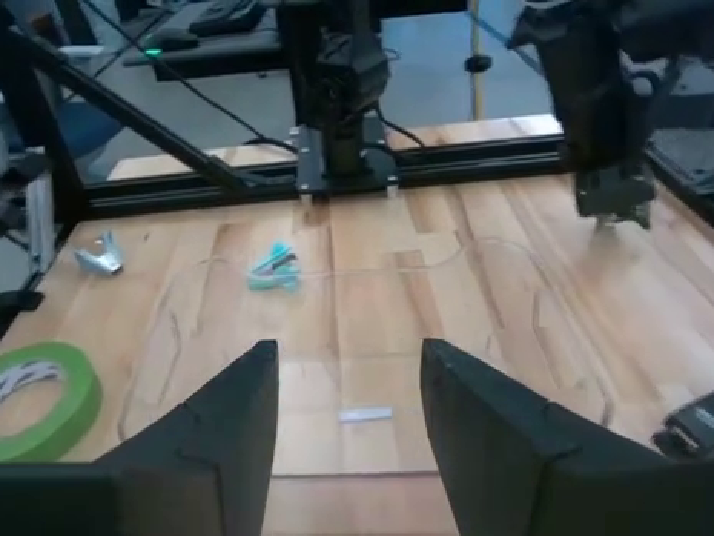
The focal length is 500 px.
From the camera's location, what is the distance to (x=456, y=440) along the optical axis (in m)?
0.088

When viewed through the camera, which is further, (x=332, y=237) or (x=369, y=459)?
(x=332, y=237)

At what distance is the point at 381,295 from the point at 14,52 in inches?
18.35

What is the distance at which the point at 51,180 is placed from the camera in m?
0.591

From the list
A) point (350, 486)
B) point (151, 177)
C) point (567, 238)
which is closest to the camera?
point (350, 486)

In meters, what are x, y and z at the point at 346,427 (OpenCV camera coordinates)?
(-0.009, 0.119, 0.371)

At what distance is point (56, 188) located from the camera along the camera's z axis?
23.56 inches

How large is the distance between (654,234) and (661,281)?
0.261ft

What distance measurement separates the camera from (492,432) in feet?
0.250

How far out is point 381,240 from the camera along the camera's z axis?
0.560 m

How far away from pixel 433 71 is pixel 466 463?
12.162 ft

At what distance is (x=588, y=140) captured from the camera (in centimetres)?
45.0

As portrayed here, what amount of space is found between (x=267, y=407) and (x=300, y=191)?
547 millimetres

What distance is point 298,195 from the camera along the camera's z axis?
64.0 centimetres

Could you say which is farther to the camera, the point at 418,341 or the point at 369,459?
the point at 418,341

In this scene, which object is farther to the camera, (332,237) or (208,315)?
(332,237)

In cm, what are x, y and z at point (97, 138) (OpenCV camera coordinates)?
(-112.4, -55.9, 205.7)

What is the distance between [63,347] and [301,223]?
11.52 inches

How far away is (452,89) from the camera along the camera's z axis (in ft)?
10.366

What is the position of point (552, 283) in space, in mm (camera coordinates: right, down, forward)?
(182, 15, 491)

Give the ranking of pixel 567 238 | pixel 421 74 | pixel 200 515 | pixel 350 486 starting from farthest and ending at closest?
pixel 421 74
pixel 567 238
pixel 350 486
pixel 200 515

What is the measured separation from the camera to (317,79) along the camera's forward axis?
0.558m

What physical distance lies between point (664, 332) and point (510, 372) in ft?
0.450
